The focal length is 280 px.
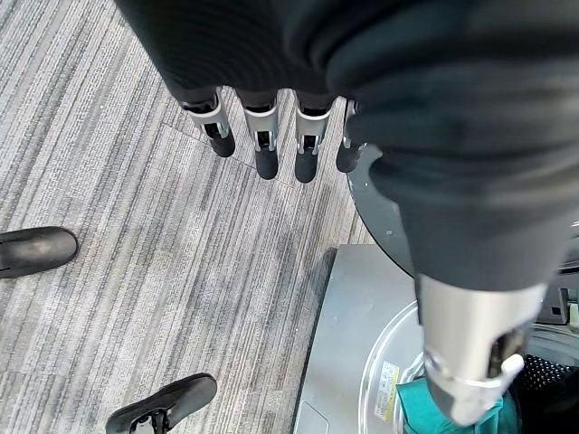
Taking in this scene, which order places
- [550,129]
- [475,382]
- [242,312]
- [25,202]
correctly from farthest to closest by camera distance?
[242,312] > [25,202] > [475,382] > [550,129]

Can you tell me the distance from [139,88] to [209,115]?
18.70 inches

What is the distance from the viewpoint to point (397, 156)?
0.06 m

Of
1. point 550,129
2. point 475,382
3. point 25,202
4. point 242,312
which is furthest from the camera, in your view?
point 242,312

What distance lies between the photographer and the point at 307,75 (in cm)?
7.4

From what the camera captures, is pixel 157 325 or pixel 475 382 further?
pixel 157 325

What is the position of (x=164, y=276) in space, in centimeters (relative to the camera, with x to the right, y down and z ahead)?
(-23.5, 7.9, 50.2)

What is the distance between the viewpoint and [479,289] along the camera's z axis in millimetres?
63

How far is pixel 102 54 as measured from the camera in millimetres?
463

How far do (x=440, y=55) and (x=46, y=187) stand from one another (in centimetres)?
55.2

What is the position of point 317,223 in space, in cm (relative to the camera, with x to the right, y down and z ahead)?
(5.2, -2.0, 68.4)

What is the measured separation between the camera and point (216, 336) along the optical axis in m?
0.55

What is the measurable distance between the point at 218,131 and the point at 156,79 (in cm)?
46.8

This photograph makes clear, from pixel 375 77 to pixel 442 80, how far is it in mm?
13

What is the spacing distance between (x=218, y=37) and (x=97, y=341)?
21.32 inches

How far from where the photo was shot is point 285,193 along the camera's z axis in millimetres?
634

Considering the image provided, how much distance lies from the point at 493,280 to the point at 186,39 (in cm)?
8.7

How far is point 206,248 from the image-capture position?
54.1 centimetres

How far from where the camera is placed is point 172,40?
0.07 metres

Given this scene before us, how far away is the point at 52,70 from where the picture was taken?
42.9cm

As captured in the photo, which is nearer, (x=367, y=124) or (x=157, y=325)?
(x=367, y=124)

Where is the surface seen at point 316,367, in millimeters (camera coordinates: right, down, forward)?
(41, 287, 597)

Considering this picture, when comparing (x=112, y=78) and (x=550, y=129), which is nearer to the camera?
(x=550, y=129)
